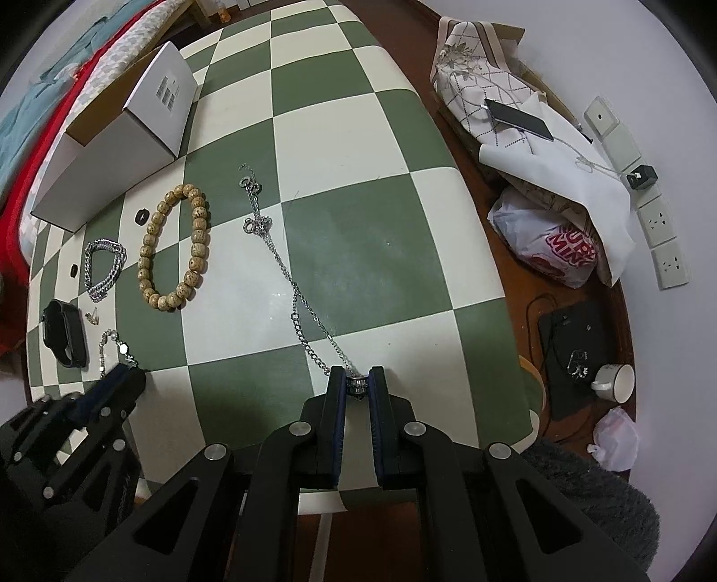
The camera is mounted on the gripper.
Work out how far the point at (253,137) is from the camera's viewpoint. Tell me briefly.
Close to 6.1 in.
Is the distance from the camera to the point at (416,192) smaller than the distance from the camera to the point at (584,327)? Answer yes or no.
yes
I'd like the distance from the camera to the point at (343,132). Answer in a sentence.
It's 5.9 in away.
